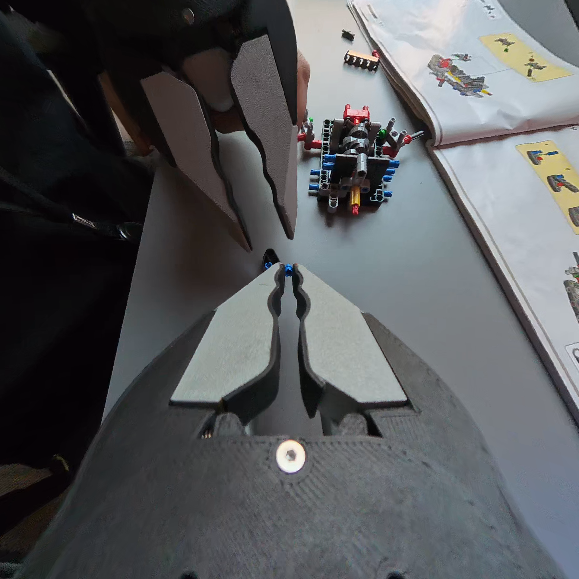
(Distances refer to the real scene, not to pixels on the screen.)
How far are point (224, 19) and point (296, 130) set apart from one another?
0.186 ft

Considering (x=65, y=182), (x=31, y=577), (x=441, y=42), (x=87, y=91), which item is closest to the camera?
(x=31, y=577)

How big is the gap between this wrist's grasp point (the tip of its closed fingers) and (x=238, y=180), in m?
0.12

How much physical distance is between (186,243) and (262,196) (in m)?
0.08

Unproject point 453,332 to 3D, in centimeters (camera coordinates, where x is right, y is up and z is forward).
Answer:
(12.0, -3.1, 17.7)

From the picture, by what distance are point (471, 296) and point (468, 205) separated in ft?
0.27

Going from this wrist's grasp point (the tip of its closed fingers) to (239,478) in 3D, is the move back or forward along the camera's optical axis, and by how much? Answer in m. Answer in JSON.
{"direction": "back", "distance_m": 0.106}

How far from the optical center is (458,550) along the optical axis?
1.53 inches

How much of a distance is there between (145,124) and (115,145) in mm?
389

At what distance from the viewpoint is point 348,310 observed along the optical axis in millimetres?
97

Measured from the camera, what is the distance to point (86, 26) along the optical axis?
25.4 cm

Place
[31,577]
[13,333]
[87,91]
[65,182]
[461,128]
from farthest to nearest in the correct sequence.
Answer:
[87,91]
[461,128]
[65,182]
[13,333]
[31,577]

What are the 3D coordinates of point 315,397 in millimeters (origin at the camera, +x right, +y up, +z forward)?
(8, -32, 72)

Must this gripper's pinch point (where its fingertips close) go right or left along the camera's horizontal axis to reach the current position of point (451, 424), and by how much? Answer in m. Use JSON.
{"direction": "right", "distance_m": 0.040}

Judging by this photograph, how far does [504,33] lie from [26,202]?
20.58 inches

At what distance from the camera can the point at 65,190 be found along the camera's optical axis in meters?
0.19

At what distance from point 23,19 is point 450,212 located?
1.661ft

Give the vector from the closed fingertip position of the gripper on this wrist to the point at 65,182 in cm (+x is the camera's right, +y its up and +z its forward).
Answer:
(-17.4, 6.9, 3.6)

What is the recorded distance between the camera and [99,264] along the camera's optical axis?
204 millimetres

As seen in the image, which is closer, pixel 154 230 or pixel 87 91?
pixel 154 230

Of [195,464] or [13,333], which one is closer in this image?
[195,464]

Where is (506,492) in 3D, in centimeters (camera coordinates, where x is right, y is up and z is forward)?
(13.0, -12.2, 14.6)

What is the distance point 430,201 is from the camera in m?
0.21

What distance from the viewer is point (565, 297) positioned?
7.19 inches

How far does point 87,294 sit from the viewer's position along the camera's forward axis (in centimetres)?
19.5

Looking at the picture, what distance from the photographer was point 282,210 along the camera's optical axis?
14.9 centimetres

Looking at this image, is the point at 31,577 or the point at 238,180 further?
the point at 238,180
